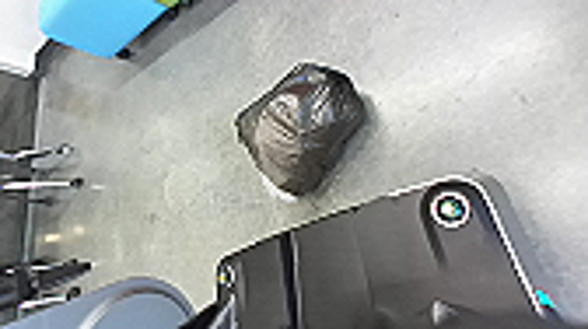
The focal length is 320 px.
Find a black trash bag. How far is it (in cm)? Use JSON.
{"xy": [295, 127], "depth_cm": 80.2}
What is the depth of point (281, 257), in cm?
70.3
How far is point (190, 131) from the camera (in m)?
1.404
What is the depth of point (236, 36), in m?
1.309
